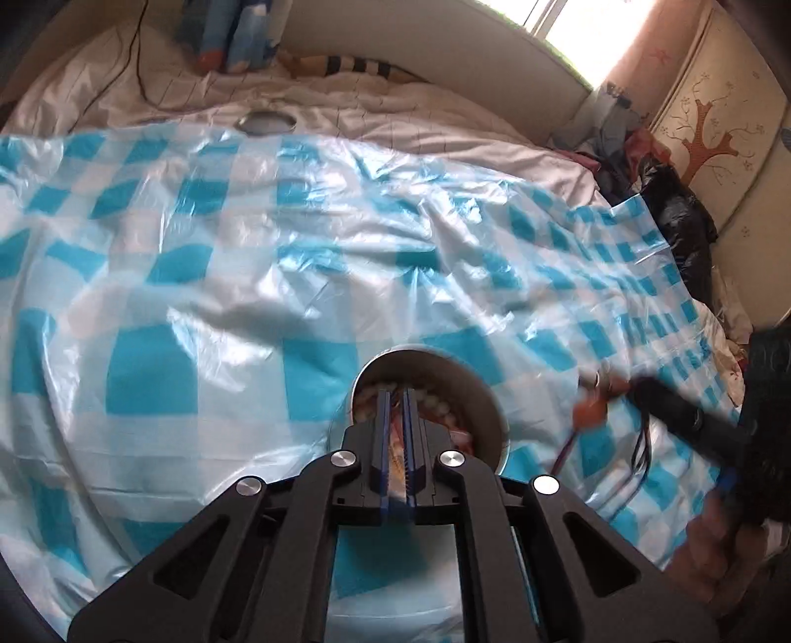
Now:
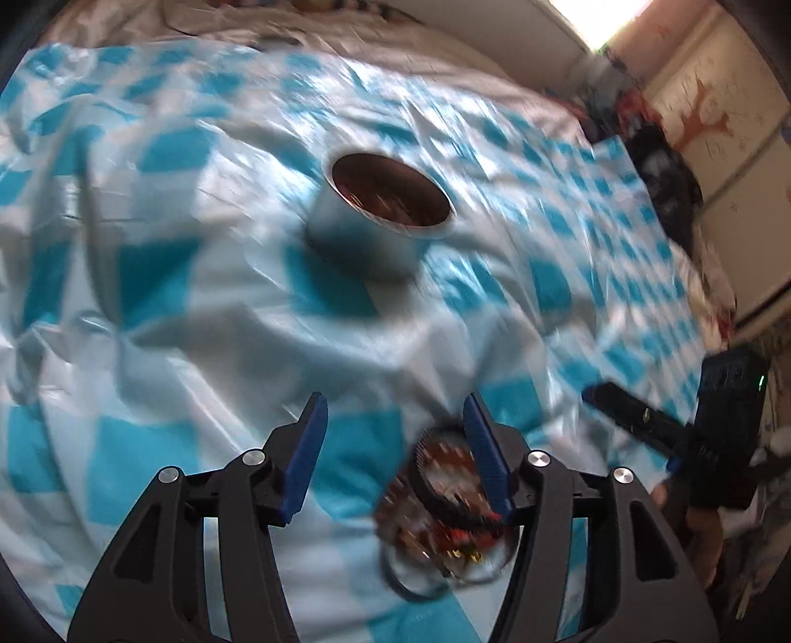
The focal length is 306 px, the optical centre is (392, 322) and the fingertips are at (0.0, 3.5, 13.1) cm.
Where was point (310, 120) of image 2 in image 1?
[312, 267]
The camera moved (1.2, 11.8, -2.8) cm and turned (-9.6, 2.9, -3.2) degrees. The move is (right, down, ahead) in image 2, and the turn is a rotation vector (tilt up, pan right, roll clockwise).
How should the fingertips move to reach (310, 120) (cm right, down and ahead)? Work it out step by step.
Same point in image 1: (312, 267)
Lens distortion: too large to triangulate
Estimated depth ≈ 24.2 cm
Right of the camera ≈ -8.0 cm
Down from the camera ≈ -19.5 cm
Offset = (right, down, depth) - fingertips = (-8.0, -19.5, 24.2) - (0.0, 3.5, 13.1) = (-8.0, -23.0, 11.1) cm
Would the fingertips close on that exact spot? no
